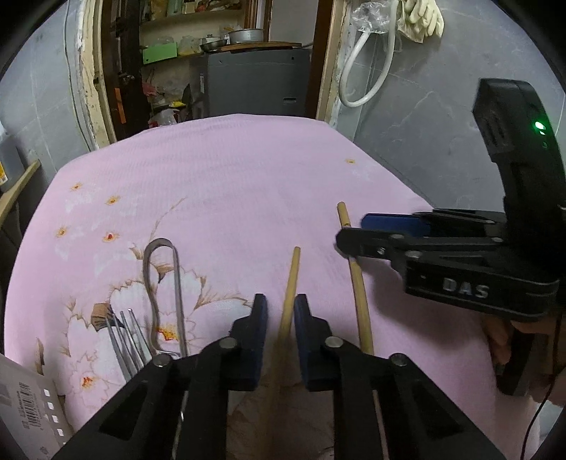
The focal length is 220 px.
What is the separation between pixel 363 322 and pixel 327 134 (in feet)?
0.90

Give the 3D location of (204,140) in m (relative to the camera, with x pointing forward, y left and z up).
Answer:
(0.229, 0.091, 0.128)

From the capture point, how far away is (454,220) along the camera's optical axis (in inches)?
4.54

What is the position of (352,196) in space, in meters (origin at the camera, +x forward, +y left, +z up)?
(0.198, -0.070, 0.049)

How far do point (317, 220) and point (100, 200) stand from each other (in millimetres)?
210

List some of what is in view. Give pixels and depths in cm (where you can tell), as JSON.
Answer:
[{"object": "fork", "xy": [127, 340], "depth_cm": 9.8}, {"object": "white barcoded box", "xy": [28, 400]}, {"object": "pink flowered cloth", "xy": [248, 184], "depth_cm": 19.1}]

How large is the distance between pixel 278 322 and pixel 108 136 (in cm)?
64.3

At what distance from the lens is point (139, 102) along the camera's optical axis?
84.6cm

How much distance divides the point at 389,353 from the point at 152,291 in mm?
152

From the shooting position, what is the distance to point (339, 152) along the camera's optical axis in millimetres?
257

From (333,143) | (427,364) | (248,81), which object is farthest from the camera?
(248,81)

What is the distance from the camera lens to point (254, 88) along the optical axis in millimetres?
760

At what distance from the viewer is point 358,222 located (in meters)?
0.17

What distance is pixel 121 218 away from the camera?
0.15m

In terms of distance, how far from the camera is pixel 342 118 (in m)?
0.64

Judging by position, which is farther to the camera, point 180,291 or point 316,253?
point 316,253

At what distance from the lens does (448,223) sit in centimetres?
12.0

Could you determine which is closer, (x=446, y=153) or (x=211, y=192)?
(x=211, y=192)
